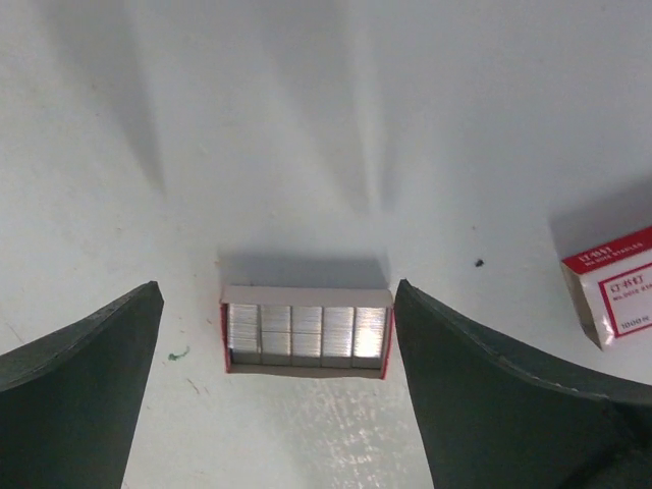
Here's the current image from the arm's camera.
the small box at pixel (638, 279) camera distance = 153 mm
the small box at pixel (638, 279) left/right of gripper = Right
